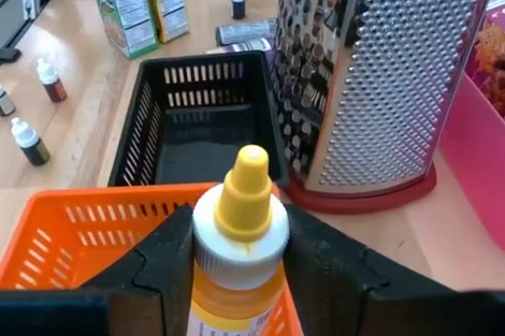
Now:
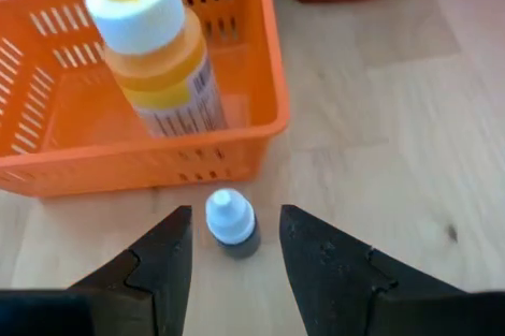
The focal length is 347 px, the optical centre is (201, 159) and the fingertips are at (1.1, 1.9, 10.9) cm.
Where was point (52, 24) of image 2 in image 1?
[83, 215]
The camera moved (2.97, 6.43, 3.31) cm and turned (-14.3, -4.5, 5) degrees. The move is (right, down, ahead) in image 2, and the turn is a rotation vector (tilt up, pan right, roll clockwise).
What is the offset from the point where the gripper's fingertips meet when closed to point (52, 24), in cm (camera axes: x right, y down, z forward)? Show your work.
Match in image 1: (83, 215)
Lens distortion: small
Without the rotation = (83, 215) rotated by (14.3, 4.5, -5) degrees = (115, 136)
Shift in y = 136 - 24 = 112 px
Pixels from centre = 136 - 159 = -23 px
Depth = (focal length * move down - pixels from centre * move ahead) / shift = (347 * 6.43 - (-23) * 3.31) / 112 = (2231.21 - (-76.13)) / 112 = 2307.34 / 112 = 20.6 cm
Right of the camera = (x - centre x) * depth / focal length = (52 - 201) * 20.6 / 347 = -8.8 cm
Down from the camera = (y - centre y) * depth / focal length = (24 - 159) * 20.6 / 347 = -8.0 cm
From the fingertips = (right, down, depth) - fingertips = (-8.8, -8.0, 20.6) - (1.1, 1.9, 10.9) = (-9.9, -9.9, 9.7) cm
Between the fingers? no
